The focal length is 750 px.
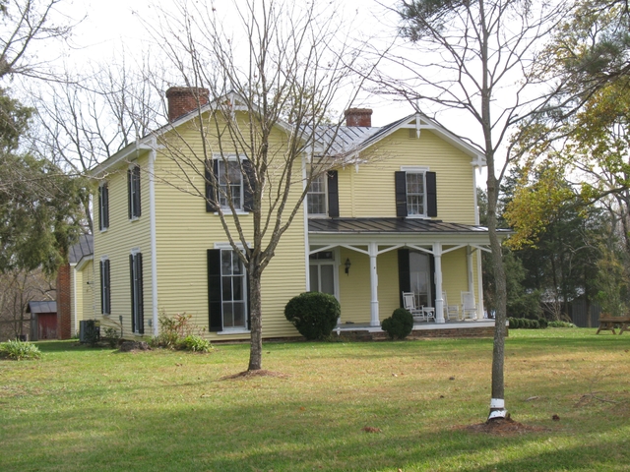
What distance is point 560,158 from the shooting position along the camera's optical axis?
68.8 feet

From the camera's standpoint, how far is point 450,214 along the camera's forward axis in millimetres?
24781

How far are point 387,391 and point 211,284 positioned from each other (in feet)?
34.2

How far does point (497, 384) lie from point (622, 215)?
2643 cm

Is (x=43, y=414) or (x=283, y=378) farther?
(x=283, y=378)

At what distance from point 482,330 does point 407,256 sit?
10.8 feet

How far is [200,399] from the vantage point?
10.1 metres

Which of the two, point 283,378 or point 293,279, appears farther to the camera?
point 293,279

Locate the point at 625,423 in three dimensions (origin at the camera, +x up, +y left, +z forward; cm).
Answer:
(-194, -322, 779)

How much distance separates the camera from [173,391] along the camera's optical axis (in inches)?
431

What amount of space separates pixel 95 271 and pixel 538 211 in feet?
48.3

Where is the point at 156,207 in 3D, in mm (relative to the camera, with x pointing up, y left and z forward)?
(749, 4242, 20047)

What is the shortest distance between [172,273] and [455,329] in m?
8.68

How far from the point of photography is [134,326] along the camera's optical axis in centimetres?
2133

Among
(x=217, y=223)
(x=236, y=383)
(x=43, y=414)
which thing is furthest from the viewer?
(x=217, y=223)

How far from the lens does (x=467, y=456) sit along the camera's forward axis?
6.47m

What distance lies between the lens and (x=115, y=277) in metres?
23.3

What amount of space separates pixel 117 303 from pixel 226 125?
37.8ft

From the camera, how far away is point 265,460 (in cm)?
660

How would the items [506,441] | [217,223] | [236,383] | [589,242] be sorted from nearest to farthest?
[506,441], [236,383], [217,223], [589,242]

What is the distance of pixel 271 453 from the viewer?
685 centimetres

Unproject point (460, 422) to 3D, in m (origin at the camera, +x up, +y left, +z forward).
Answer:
(-2.01, -1.56, 8.09)

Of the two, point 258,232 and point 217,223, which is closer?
point 258,232
